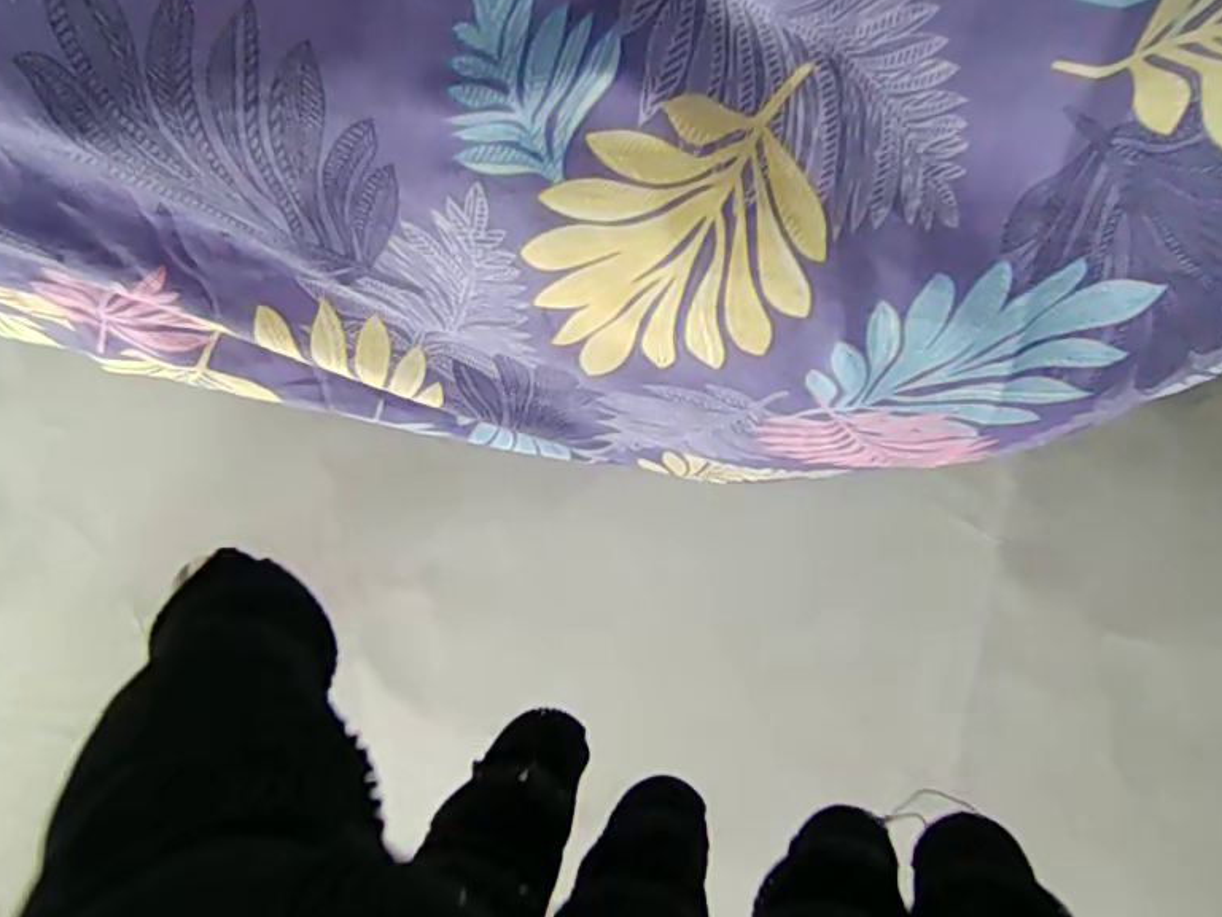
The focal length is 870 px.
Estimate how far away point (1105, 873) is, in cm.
50.2
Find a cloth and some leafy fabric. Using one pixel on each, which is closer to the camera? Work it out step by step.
Cloth: pixel (719, 163), depth ≈ 19.9 cm
Leafy fabric: pixel (535, 72), depth ≈ 17.7 cm
Compare the depths: 17.7 < 19.9
Answer: leafy fabric
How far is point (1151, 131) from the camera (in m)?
0.195
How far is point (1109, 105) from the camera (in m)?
0.191
